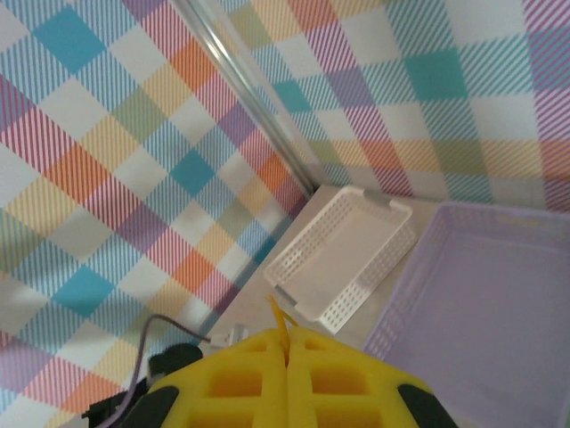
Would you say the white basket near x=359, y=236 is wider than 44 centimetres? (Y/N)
N
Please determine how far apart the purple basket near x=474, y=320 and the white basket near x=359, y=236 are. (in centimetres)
31.0 centimetres
